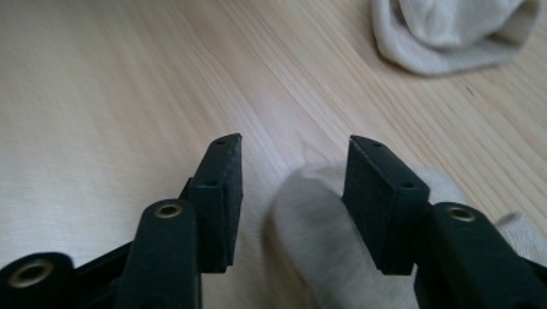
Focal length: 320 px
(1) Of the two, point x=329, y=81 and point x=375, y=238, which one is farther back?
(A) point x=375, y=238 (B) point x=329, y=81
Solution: (B)
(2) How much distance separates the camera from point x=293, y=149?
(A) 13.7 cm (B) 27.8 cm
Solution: (A)
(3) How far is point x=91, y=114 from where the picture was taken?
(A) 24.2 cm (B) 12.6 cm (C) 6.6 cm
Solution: (B)
